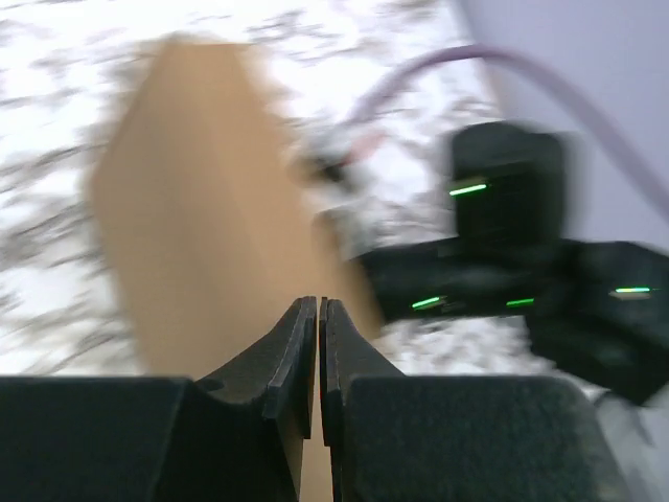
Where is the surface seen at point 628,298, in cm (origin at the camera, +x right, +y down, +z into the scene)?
(15.2, 2.2, 21.2)

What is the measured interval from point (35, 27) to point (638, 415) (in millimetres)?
921

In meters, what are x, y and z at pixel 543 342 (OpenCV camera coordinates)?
(0.116, 0.049, 0.231)

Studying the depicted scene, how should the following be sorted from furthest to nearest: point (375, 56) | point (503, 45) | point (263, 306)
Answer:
point (503, 45), point (375, 56), point (263, 306)

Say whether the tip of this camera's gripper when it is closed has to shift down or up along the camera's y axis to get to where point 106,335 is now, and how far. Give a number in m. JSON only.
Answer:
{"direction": "down", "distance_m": 0.046}

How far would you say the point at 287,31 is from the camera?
19.68 inches

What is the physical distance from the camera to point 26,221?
0.325 meters

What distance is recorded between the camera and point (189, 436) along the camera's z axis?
4.4 cm

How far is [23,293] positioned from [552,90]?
2.323 ft

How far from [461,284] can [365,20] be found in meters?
0.468

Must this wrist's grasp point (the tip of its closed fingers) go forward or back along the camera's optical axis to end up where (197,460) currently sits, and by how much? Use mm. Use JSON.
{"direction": "back", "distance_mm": 101}

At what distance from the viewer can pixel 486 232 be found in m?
0.238

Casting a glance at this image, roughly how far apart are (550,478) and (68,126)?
17.06 inches

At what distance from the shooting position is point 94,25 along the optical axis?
38.9 cm

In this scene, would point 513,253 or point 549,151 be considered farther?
point 513,253

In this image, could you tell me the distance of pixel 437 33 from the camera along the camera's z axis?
0.644 m

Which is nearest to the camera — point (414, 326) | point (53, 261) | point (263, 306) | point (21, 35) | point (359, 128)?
point (263, 306)

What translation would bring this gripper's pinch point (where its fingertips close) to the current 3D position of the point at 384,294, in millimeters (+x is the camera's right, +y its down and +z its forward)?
(38, 7, 128)

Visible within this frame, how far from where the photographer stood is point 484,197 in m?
0.225

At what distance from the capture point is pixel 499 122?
24.1 centimetres

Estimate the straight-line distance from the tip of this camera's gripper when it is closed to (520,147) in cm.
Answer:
14.5

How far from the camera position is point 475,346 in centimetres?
52.2

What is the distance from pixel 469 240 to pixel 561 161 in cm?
6.5

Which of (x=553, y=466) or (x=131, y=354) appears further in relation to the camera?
(x=131, y=354)

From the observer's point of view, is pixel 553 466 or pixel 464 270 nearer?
pixel 553 466

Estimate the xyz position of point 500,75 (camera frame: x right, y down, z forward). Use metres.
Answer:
(0.273, -0.303, 0.684)

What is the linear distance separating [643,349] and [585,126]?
1.660 ft
